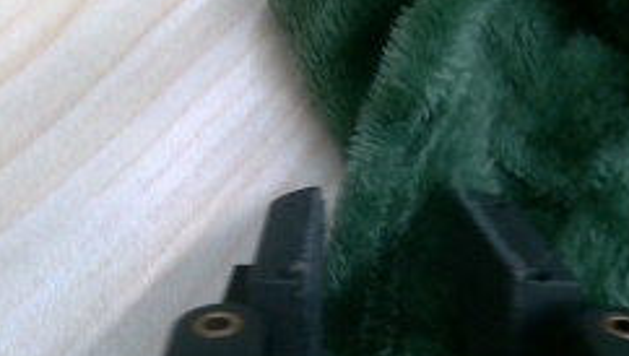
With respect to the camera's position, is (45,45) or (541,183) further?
(45,45)

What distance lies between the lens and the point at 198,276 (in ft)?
0.363

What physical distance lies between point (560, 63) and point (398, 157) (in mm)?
46

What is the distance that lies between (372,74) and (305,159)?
0.027 m

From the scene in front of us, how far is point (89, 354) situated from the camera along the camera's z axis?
0.102 meters

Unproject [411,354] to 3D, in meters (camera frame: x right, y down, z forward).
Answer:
(0.016, 0.028, 0.089)

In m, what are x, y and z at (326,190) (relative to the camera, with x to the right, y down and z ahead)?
(0.003, 0.003, 0.122)

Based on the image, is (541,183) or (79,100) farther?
(79,100)

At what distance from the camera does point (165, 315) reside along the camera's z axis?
0.350 feet

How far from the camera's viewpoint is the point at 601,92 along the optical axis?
112 millimetres

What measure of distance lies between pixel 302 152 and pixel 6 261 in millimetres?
62

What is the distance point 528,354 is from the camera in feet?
0.232

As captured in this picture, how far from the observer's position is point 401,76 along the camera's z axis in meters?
0.089

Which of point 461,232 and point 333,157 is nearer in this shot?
point 461,232

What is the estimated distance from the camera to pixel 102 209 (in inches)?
4.45

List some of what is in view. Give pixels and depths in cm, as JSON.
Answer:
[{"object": "towel", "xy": [593, 123], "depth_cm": 10.3}]

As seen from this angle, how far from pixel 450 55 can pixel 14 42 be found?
9.4 cm

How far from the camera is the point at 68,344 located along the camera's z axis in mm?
102
